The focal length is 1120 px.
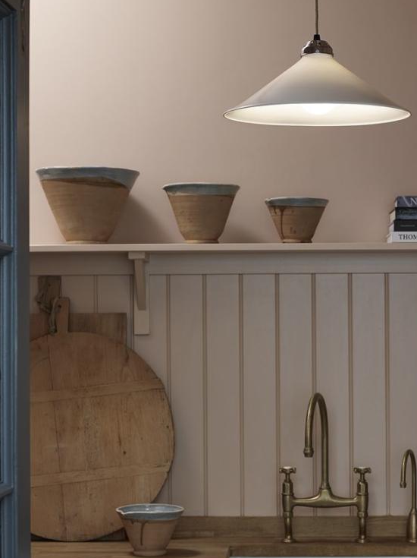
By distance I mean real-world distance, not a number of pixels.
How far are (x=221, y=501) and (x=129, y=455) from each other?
0.30 meters

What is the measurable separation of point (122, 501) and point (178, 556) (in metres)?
0.35

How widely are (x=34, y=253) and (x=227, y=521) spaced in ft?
3.08

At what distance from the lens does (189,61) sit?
3.28m

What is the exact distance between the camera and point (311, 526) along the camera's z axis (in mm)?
3171

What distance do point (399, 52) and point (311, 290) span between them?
28.8 inches

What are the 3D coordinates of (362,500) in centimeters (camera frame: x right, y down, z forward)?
(43, 62, 308)

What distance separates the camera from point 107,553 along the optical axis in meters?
2.94

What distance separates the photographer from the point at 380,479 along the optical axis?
317cm

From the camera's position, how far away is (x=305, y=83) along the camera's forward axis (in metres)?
2.10

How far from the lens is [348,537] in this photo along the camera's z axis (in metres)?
3.15

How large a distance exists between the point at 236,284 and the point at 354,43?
78 centimetres

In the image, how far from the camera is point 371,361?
320cm

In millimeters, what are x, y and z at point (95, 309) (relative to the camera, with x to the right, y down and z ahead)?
(-327, 88, 3250)

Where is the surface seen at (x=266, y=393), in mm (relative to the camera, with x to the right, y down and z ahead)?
(167, 330, 3210)

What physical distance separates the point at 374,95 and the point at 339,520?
1.49 meters

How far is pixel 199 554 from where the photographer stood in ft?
9.48

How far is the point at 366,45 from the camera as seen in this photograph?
325 centimetres
